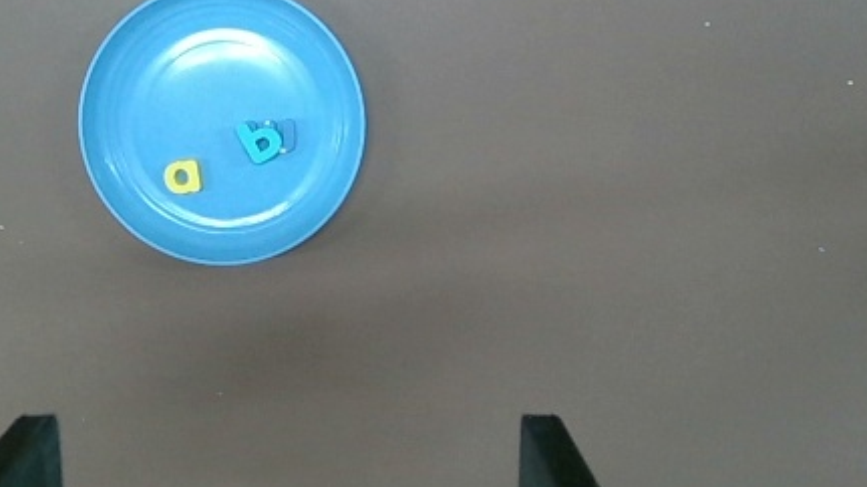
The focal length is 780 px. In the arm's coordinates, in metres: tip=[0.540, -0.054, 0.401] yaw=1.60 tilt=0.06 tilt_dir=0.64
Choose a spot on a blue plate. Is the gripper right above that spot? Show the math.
Blue plate: at (220, 57)
Going straight down, the gripper lands at: (309, 149)
Gap right in the image ≈ -0.061 m
Gap up in the image ≈ 0.067 m
Image right, in the arm's axes = (cos(yaw), sin(yaw)) = (cos(1.60), sin(1.60)) = (-0.029, 1.000)
Image up, in the arm's axes = (-sin(yaw), cos(yaw)) = (-1.000, -0.029)
Move = gap right × image right + gap up × image up = -0.061 × (-0.029, 1.000) + 0.067 × (-1.000, -0.029) = (-0.065, -0.063) m
Goal = tip + move = (0.540, -0.054) + (-0.065, -0.063) = (0.475, -0.117) m
Length of the move = √((-0.065)² + (-0.063)²) = 0.091 m
Lined up (within 0.02 m)? 0.091 ≥ 0.02, so no
